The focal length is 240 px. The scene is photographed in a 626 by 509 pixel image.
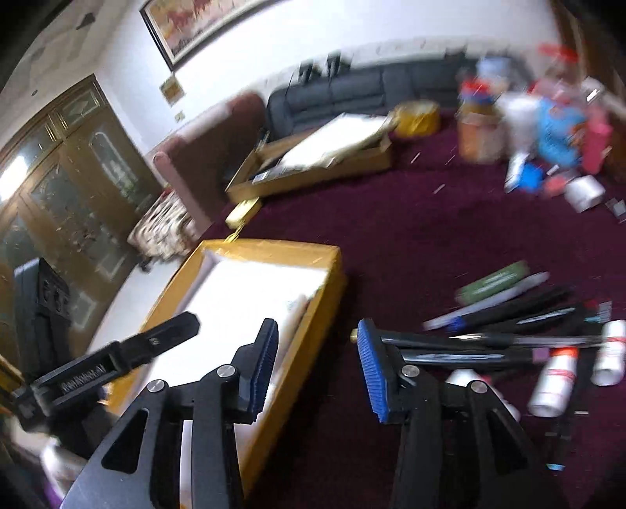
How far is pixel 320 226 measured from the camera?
0.324 metres

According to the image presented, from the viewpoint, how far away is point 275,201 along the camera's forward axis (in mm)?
411

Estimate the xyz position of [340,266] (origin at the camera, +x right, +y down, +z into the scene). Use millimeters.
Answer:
(25, 1, 232)

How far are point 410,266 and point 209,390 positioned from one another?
221 mm

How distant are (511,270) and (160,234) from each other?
2.039 meters

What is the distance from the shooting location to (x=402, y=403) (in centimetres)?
6.2

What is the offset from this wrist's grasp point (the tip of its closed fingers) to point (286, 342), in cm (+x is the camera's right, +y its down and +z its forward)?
(-2.6, 3.1, 7.3)

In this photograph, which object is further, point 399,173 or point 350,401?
point 399,173

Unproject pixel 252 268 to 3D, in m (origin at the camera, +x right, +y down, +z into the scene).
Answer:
(-0.081, 0.005, 0.309)

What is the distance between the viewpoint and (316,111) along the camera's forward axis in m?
1.275

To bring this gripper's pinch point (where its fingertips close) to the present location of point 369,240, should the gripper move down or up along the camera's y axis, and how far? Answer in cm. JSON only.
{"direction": "up", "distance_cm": 6.6}

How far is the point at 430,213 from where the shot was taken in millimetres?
271

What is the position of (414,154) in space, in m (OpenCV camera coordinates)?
(0.178, -0.197, 0.370)

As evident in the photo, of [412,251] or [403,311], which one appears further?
[412,251]

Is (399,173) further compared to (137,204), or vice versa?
(137,204)

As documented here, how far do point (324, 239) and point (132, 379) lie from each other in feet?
1.073

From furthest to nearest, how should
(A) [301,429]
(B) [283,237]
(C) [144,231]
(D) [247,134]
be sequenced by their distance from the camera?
(C) [144,231] → (D) [247,134] → (B) [283,237] → (A) [301,429]

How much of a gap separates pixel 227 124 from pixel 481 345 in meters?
1.627

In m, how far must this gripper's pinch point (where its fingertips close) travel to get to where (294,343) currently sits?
0.056

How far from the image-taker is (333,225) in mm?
317

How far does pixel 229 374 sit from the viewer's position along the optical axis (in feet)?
0.231

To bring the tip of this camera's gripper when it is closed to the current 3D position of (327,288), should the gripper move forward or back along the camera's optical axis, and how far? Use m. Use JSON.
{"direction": "forward", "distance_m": 0.079}

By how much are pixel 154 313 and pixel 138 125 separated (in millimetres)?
3136

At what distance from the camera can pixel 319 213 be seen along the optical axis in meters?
0.343

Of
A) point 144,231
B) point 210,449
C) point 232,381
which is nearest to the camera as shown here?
point 210,449

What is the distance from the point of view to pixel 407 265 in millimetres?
237

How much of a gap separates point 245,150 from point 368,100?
2.800 feet
